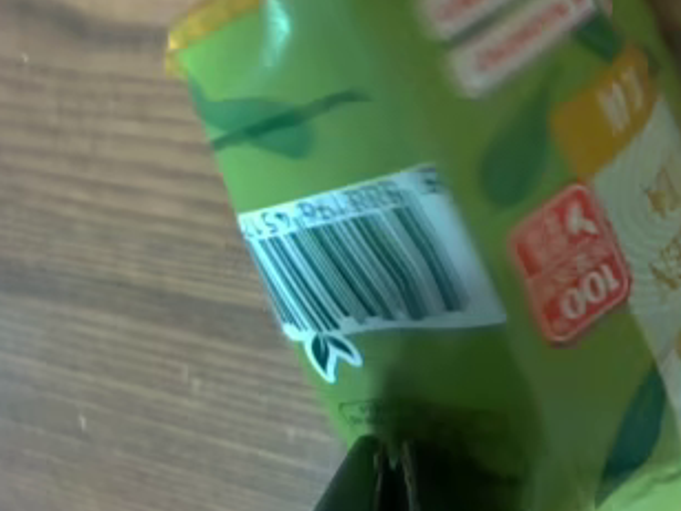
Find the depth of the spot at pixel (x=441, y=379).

roughly 84 mm

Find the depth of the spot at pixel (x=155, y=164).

roughly 160 mm

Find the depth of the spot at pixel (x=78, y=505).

roughly 222 mm

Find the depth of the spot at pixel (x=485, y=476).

roughly 85 mm

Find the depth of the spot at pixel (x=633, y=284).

roughly 89 mm

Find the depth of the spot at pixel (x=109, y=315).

roughly 185 mm

